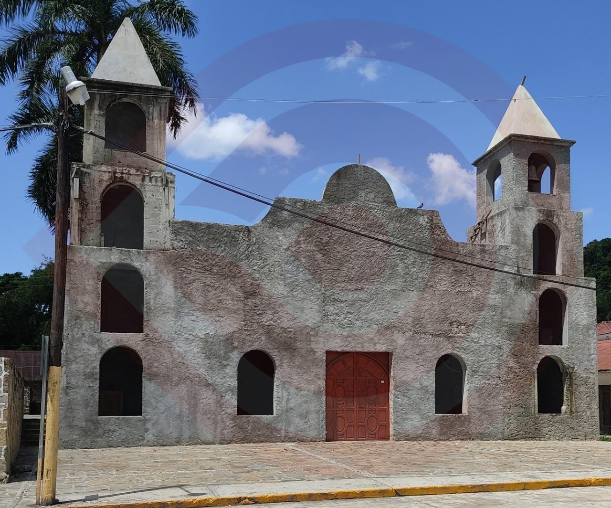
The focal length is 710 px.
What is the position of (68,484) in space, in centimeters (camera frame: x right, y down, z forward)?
(-351, 341, 1050)

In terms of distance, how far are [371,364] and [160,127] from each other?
772 centimetres

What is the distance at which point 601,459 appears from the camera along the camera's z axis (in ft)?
46.6

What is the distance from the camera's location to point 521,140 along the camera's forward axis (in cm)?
1945

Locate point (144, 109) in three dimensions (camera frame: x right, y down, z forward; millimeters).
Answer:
(-3845, -3468, 17000)

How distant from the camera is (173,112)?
973 inches

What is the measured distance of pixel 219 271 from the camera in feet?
54.1

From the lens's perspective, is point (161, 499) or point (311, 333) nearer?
point (161, 499)

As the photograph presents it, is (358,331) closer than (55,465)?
No

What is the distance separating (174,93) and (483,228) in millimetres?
11390

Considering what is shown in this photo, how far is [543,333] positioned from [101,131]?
1321 centimetres

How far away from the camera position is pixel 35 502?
9164 millimetres

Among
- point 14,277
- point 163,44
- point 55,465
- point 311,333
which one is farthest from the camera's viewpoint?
point 14,277

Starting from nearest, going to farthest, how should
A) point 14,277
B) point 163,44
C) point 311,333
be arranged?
point 311,333
point 163,44
point 14,277

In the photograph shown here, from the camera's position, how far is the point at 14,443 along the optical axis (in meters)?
12.4

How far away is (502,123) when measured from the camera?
20500mm

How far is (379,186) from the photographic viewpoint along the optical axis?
18016mm

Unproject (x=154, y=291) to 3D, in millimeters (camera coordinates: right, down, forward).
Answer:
(-3381, 831, 15945)

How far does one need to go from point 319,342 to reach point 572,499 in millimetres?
8041

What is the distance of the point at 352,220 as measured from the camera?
17656 mm

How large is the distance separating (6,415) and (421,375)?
10.1 m

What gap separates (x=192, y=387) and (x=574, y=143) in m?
12.4

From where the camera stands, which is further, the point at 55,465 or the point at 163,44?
the point at 163,44
